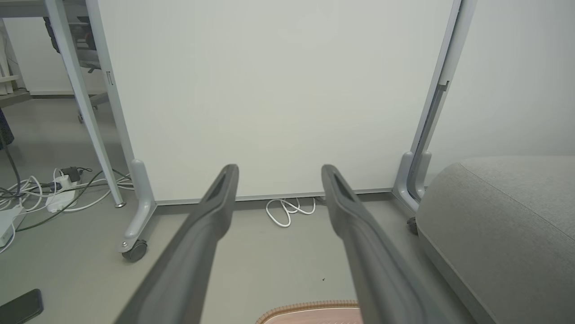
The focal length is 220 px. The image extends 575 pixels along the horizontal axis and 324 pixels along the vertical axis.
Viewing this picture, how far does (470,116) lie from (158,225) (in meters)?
1.190

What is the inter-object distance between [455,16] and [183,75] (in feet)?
2.661

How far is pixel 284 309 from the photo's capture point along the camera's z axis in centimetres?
38.6

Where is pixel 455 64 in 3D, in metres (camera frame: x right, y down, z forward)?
(0.537, -0.297, 0.686)

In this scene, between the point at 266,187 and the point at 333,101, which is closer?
the point at 333,101

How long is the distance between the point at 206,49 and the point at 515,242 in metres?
0.794

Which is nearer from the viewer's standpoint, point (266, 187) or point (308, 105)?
point (308, 105)

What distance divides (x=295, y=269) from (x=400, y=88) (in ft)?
2.127

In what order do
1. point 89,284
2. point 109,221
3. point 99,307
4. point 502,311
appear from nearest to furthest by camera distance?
point 502,311
point 99,307
point 89,284
point 109,221

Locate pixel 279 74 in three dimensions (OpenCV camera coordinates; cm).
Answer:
(-2.7, -23.7, 62.7)

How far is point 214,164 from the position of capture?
2.382ft

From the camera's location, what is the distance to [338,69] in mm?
645

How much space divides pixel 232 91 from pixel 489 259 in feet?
2.359

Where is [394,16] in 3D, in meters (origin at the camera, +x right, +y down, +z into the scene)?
(0.296, -0.391, 0.600)

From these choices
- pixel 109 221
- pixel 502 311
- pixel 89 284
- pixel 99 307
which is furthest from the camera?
pixel 109 221

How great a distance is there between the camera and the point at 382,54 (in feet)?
2.110

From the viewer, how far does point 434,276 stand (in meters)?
0.621

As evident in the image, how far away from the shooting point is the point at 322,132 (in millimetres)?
731

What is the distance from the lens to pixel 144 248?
2.114 feet

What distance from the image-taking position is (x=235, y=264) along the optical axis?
25.01 inches

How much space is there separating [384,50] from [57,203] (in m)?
1.303

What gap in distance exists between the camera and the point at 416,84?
2.301ft

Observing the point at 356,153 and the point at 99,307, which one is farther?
the point at 356,153
